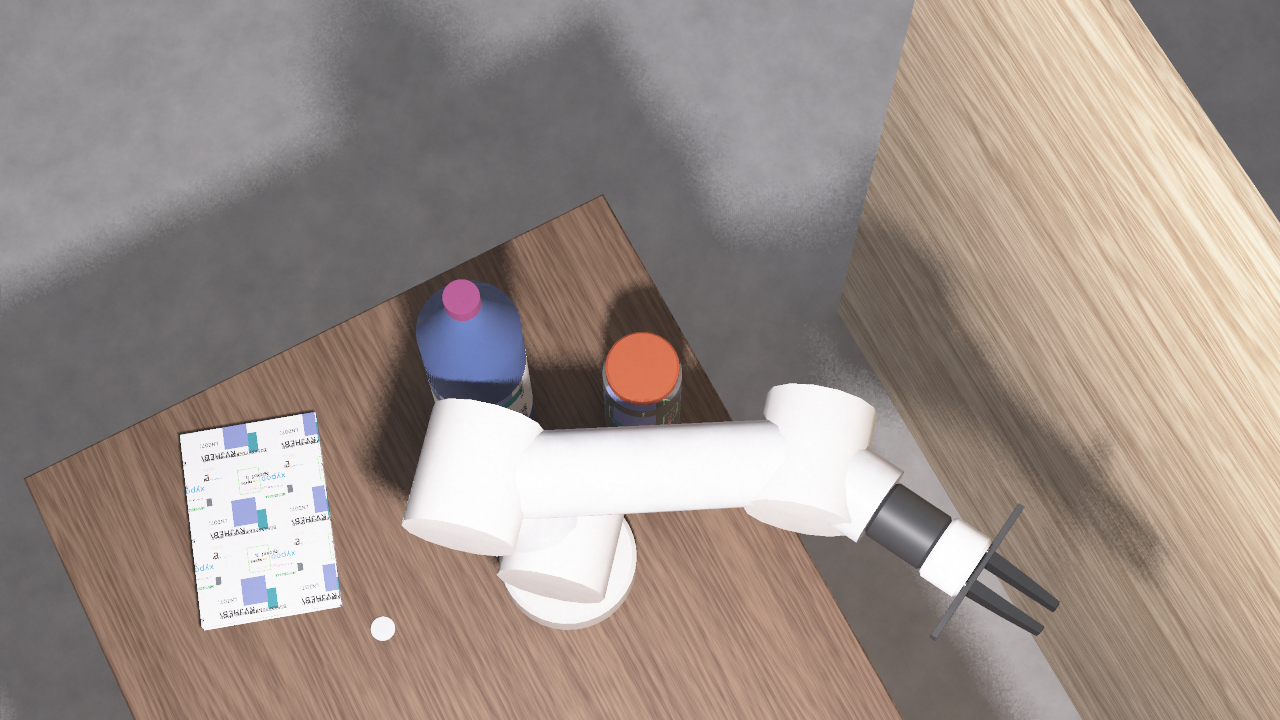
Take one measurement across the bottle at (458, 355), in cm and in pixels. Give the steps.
True size: about 8.3 cm
Edges: (423, 361), (523, 345)
Apparent size = sqrt((523 - 423)^2 + (361 - 345)^2) = 101 px
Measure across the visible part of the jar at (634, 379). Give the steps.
True size: about 6.7 cm
Edges: (603, 379), (681, 379)
Apparent size = 681 - 603 = 78 px
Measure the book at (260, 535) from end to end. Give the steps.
True size: about 18.5 cm
Edges: (246, 424), (272, 618)
Apparent size = sqrt((272 - 246)^2 + (618 - 424)^2) = 196 px
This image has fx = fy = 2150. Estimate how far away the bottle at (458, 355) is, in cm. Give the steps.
Distance from the camera = focal length * true size / apparent size = 2150 * 8.3 / 101 = 176.7 cm
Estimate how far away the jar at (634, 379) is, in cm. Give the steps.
Distance from the camera = focal length * true size / apparent size = 2150 * 6.7 / 78 = 184.7 cm
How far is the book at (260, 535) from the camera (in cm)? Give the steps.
Distance from the camera = focal length * true size / apparent size = 2150 * 18.5 / 196 = 202.9 cm
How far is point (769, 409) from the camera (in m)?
1.796
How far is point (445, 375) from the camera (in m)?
1.776
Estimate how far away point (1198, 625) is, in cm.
215.5
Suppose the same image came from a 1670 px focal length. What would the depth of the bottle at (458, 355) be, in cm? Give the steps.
Distance from the camera = focal length * true size / apparent size = 1670 * 8.3 / 101 = 137.2 cm
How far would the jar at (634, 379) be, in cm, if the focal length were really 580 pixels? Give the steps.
Distance from the camera = focal length * true size / apparent size = 580 * 6.7 / 78 = 49.8 cm
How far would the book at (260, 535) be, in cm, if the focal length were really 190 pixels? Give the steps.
Distance from the camera = focal length * true size / apparent size = 190 * 18.5 / 196 = 17.9 cm
